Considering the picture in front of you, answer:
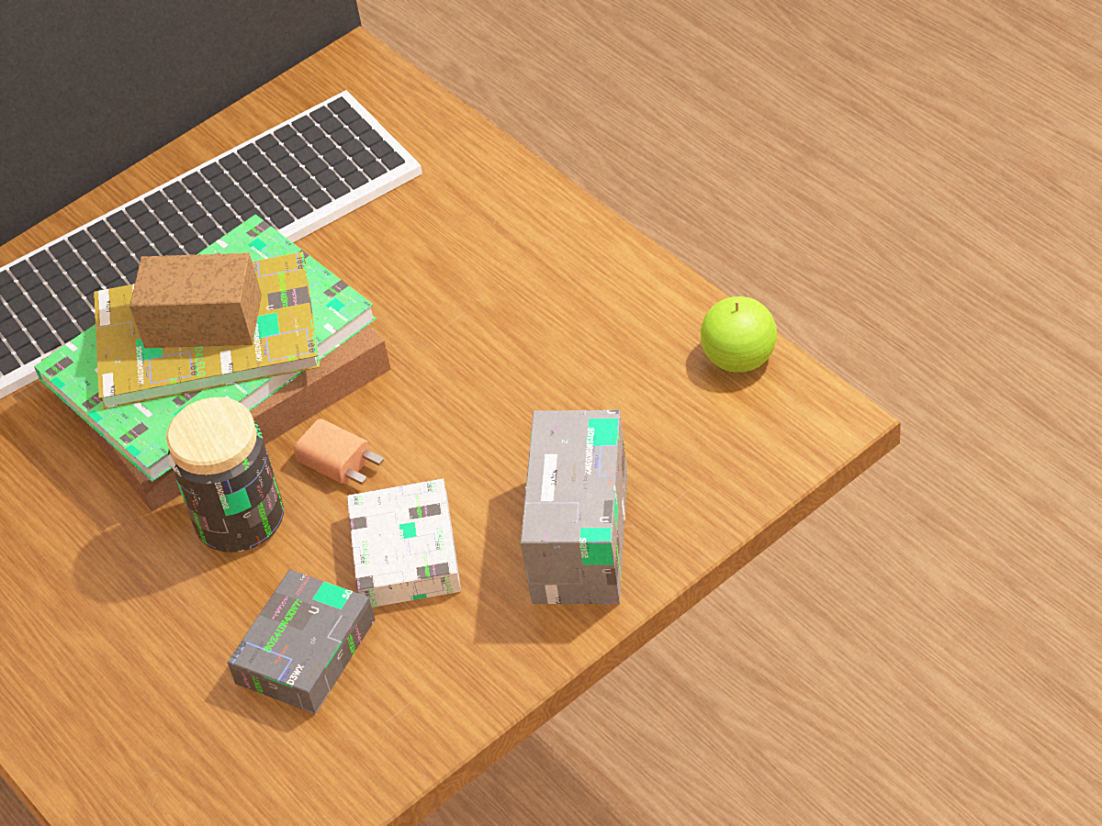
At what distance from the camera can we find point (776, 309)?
2.65m

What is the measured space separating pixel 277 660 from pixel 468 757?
158 mm

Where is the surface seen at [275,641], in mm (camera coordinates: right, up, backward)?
(-201, -167, -1629)

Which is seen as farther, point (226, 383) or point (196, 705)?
point (226, 383)

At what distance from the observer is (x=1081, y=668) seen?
2.29 metres

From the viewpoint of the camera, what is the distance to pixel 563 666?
5.333ft

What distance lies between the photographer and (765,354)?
5.790 feet

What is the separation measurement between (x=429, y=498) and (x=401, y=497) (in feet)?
0.07

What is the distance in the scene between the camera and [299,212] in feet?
6.36

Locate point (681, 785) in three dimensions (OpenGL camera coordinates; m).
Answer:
(0.132, -0.376, -2.248)

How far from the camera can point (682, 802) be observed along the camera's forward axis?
223.5 cm

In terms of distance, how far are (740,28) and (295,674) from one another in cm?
160.9

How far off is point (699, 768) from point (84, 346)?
0.81m

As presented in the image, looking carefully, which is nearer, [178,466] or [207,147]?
[178,466]

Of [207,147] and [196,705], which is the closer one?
[196,705]

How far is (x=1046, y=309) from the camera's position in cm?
261.0

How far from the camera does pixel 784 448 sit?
1737mm

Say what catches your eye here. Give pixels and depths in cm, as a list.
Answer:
- jar (224, 474): 165.3 cm
